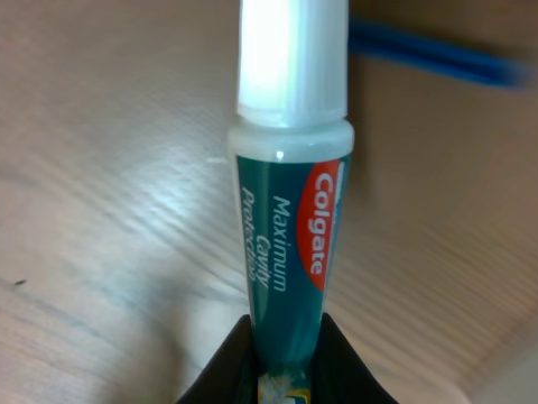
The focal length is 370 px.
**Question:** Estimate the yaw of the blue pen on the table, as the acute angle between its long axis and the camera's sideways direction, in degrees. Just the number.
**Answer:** 12

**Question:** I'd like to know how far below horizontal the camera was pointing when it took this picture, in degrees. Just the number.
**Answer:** 69

